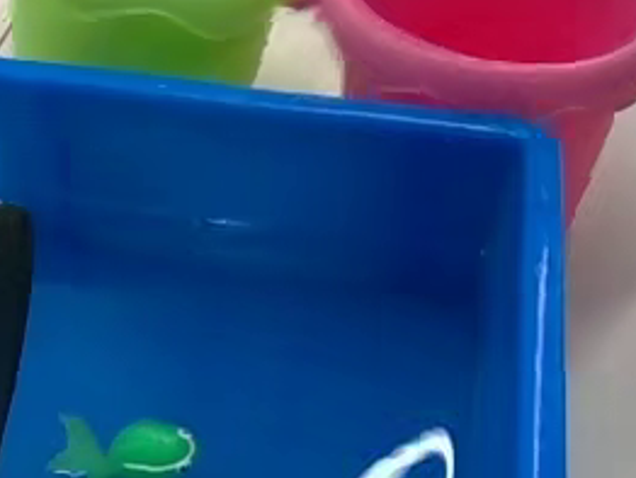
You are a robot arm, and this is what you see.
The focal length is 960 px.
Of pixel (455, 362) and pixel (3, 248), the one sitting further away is pixel (455, 362).
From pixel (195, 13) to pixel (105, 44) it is 3 centimetres.
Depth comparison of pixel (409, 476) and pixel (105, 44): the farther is pixel (105, 44).
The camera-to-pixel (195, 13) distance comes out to 32 centimetres.
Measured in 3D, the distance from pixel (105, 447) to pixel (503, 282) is 12 centimetres.
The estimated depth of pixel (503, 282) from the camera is 27 centimetres.
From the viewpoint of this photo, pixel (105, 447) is 27 centimetres away.
